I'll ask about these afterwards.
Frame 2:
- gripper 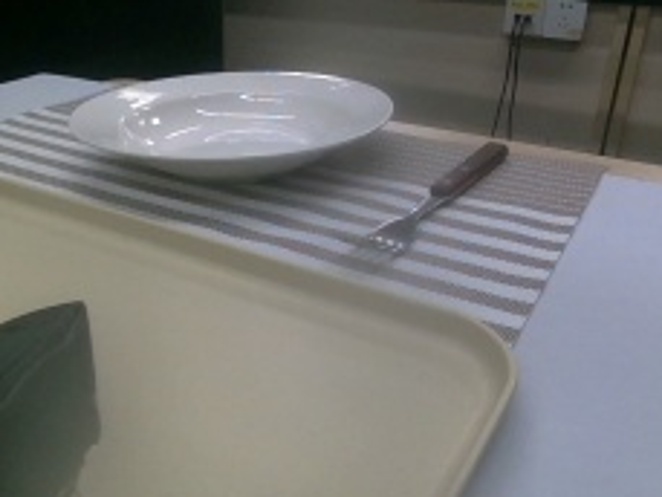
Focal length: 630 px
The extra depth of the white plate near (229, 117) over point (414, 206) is 12.8 cm.
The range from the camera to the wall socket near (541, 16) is 139.7 cm.
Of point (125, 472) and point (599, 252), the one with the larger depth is point (599, 252).
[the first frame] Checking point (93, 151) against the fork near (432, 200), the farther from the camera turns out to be point (93, 151).
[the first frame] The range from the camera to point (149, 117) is 45.7 cm.
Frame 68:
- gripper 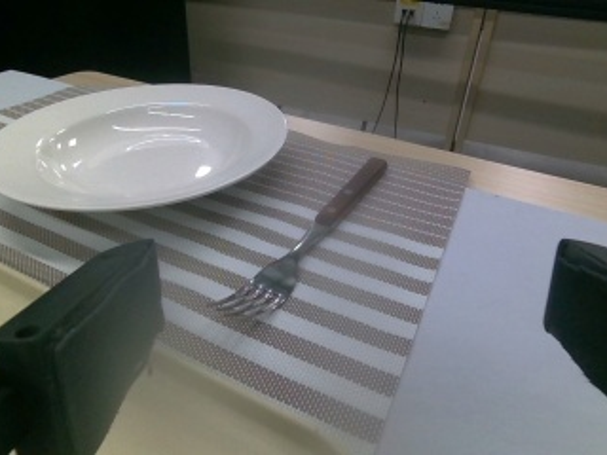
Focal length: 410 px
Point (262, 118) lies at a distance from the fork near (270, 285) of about 16.3 cm.
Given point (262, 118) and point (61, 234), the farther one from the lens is point (262, 118).
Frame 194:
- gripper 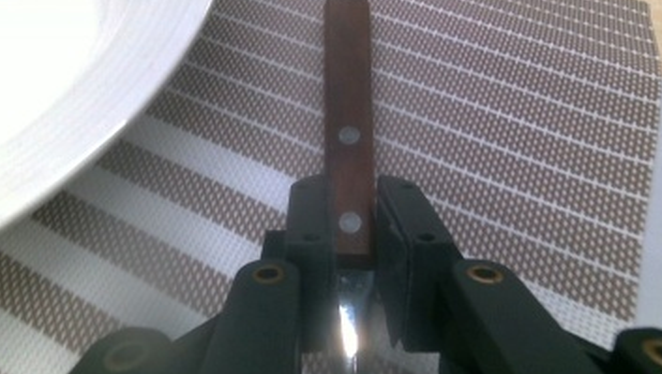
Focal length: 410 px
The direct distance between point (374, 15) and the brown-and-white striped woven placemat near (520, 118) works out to 6.5 cm.
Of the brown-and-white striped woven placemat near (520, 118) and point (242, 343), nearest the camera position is point (242, 343).
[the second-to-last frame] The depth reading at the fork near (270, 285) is 23.0 cm.
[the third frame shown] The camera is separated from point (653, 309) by 10.4 cm.
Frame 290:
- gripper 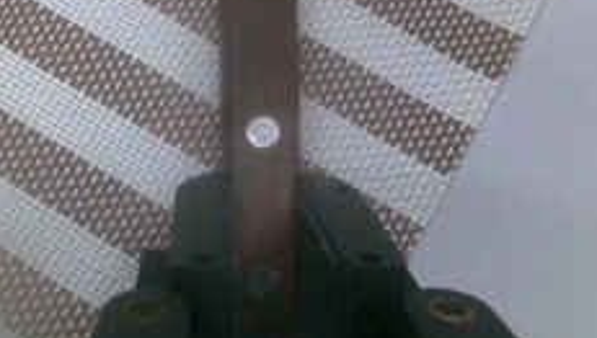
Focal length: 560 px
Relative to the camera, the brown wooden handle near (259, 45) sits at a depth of 8.7 cm.
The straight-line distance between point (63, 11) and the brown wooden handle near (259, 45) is 4.9 cm.
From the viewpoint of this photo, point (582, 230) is 11.7 cm away.
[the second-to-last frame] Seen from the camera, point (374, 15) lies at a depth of 15.3 cm.
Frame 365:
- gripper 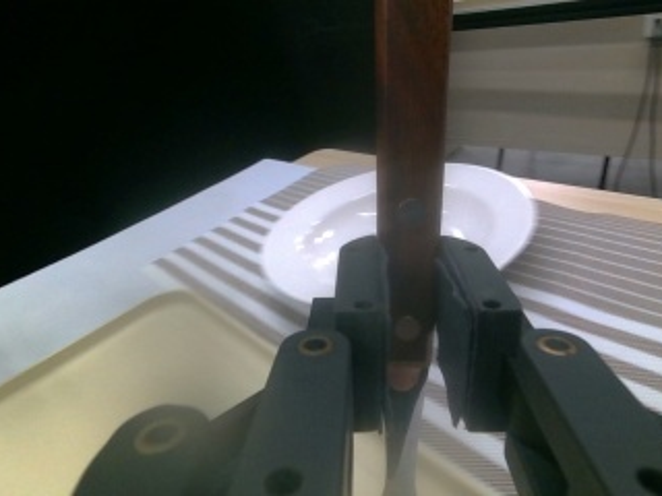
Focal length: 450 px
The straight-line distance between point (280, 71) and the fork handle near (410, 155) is 97.7 cm.
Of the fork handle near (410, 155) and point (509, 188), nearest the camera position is the fork handle near (410, 155).
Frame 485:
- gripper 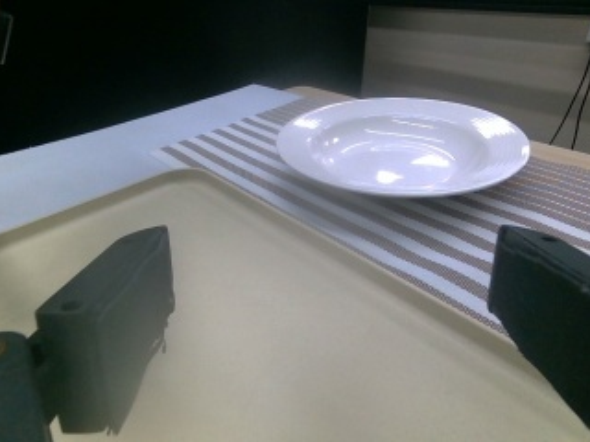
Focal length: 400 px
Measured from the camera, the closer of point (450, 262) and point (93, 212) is point (450, 262).
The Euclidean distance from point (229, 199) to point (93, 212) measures 11.2 cm.
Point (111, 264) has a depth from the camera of 7.7 cm.
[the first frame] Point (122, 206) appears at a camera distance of 36.5 cm.
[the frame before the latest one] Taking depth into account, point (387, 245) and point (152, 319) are 33.3 cm apart.
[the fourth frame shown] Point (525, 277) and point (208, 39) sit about 7.7 cm from each other.
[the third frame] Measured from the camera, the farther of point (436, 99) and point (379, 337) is point (436, 99).
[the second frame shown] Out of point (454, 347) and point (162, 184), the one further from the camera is point (162, 184).
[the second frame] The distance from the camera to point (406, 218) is 28.4 cm.
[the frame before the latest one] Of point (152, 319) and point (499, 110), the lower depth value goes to point (152, 319).
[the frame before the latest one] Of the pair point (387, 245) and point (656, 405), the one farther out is point (656, 405).
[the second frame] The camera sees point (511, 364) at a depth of 19.0 cm.
